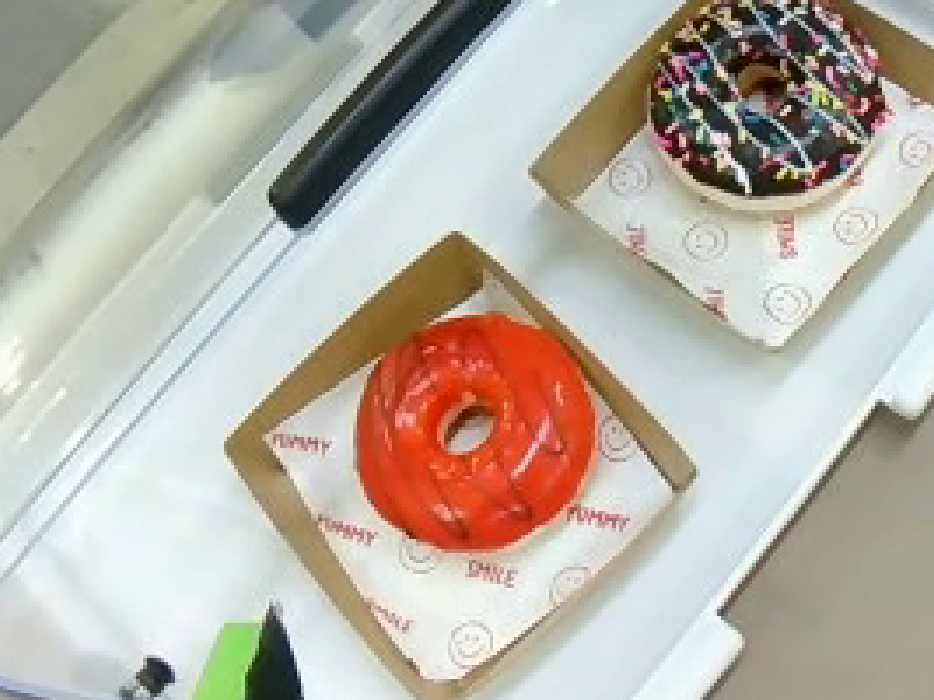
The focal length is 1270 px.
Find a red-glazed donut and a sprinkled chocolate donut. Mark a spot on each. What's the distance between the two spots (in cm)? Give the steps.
Red-glazed donut: pixel (449, 495), depth ≈ 45.0 cm
Sprinkled chocolate donut: pixel (767, 99), depth ≈ 49.7 cm
Offset in the image plane ≈ 19.1 cm
Depth offset = 49.7 - 45.0 = 4.7 cm
Total distance = √(offset in the image plane² + depth offset²) = √(19.1² + 4.7²) = 19.7 cm
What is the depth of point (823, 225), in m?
0.50
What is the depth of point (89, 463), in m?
0.34
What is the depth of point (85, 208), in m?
0.36
